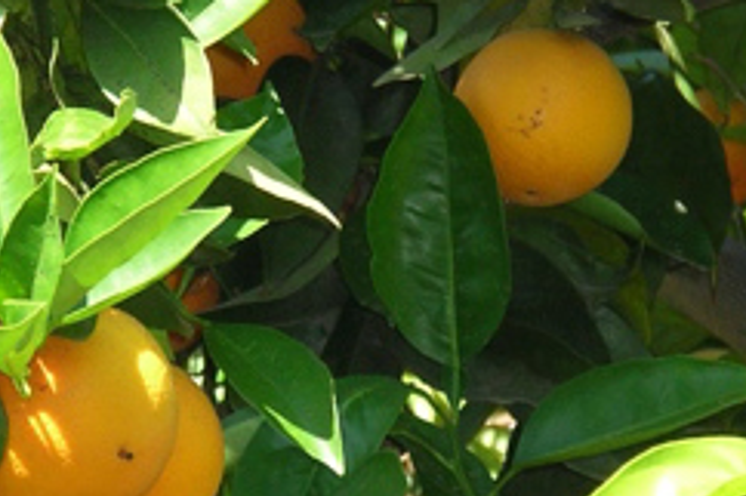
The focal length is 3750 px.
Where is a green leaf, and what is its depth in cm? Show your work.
Location: (439, 232)
Edge pixels: (430, 78), (451, 368)
Apparent size = sqrt((451 - 430)^2 + (368 - 78)^2) = 291 px
Real size ≈ 11.1 cm
Distance = focal length * real size / apparent size = 3750 * 11.1 / 291 = 143.0 cm
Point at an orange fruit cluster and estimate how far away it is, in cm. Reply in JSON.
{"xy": [38, 488], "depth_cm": 124.6}
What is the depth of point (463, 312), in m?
1.452
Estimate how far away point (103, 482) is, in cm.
123.6
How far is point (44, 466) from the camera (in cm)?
123.9
